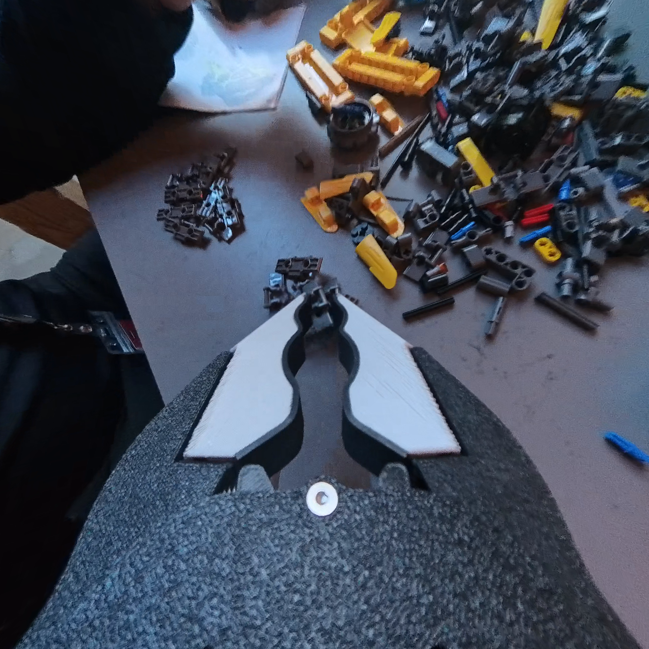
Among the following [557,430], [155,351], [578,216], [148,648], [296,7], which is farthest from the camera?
[296,7]

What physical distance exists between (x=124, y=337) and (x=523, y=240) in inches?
15.69

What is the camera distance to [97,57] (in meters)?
0.222

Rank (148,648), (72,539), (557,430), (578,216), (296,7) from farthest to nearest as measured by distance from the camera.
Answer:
(296,7), (72,539), (578,216), (557,430), (148,648)

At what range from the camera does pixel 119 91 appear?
0.244 metres

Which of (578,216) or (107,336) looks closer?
(578,216)

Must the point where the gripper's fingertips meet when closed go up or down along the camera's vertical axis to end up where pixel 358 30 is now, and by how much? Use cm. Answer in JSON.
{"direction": "up", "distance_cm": 23.8}

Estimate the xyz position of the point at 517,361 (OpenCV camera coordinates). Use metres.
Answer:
(0.107, 0.020, 0.151)

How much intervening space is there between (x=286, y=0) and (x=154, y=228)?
270 mm

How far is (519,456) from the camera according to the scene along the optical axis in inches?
2.49

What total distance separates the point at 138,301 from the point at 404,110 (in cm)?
26.1

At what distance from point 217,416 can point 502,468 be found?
0.227 feet

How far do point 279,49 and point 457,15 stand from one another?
0.157m

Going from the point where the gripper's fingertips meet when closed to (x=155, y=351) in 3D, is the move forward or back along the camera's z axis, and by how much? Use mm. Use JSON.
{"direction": "forward", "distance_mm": 55}

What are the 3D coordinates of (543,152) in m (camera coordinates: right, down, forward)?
(0.141, -0.111, 0.176)

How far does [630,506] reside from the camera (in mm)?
125

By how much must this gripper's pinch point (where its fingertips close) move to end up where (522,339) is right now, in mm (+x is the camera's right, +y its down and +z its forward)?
(112, 23, 0)

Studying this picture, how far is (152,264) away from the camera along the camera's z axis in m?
0.230

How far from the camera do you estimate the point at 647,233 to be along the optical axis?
0.144 metres

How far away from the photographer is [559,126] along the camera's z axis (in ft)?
0.544

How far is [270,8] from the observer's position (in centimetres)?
27.4

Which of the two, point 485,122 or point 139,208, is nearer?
point 485,122

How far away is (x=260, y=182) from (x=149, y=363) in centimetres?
16.8

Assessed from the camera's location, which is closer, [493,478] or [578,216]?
[493,478]

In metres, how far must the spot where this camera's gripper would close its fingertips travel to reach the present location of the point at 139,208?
0.217

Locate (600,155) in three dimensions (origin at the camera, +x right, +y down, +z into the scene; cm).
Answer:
(17.0, -10.4, 16.7)

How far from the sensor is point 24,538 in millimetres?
217
